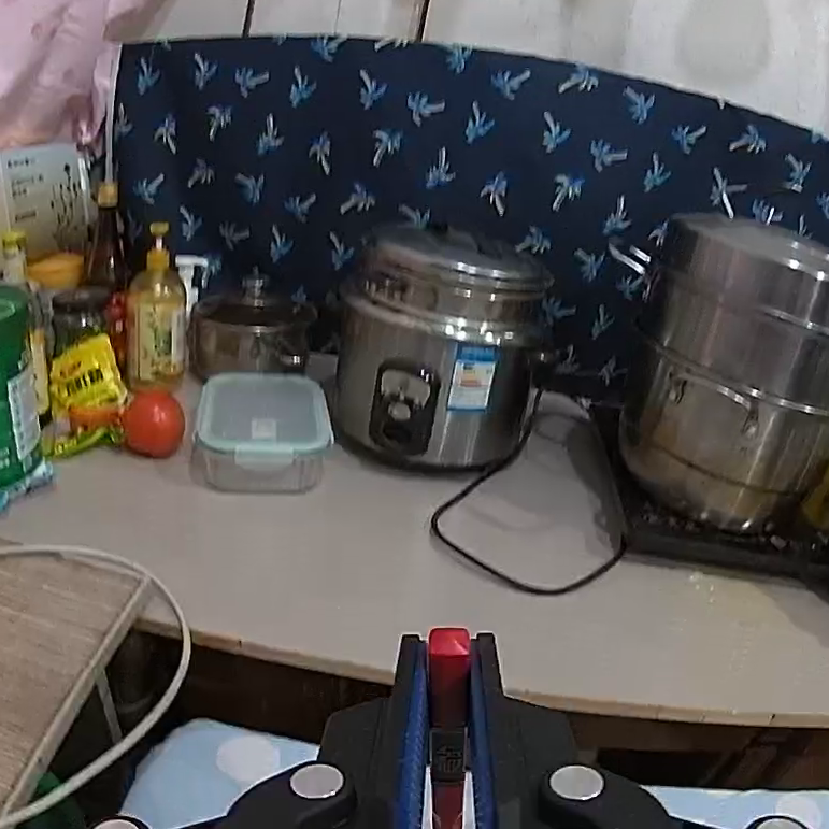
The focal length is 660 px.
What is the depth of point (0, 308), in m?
0.512
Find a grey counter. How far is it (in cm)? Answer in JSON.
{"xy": [339, 569], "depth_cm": 61.2}
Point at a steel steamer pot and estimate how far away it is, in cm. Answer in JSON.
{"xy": [758, 375], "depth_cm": 60.7}
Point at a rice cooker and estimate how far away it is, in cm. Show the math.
Pixel: (436, 365)
Edges: (338, 337), (534, 365)
Size in pixels = √((534 − 338)² + (365 − 337)²) = 198 px
True size ≈ 23.1 cm
Distance = focal length × true size ÷ size in pixels = 660 × 23.1 ÷ 198 = 77.0 cm
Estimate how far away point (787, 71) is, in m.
0.844
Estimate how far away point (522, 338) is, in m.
0.736
